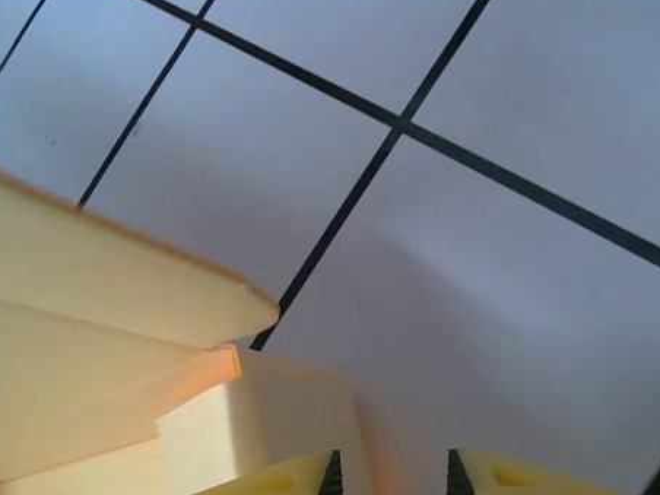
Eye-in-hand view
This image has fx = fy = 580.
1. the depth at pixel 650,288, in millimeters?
117 mm or so.
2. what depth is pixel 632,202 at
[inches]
It's about 4.9 in away.
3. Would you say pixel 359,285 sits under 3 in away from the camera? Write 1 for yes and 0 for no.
0
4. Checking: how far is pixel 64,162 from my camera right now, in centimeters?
I'd say 23.2 cm.
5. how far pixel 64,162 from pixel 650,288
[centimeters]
20.9 cm or so.
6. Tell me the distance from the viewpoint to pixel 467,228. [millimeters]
It's about 142 mm away.
